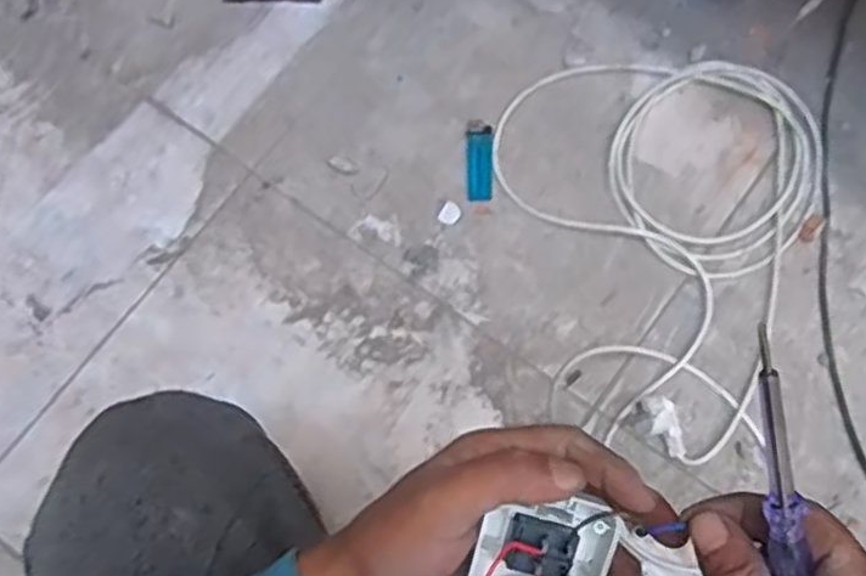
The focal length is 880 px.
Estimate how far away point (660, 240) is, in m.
0.815
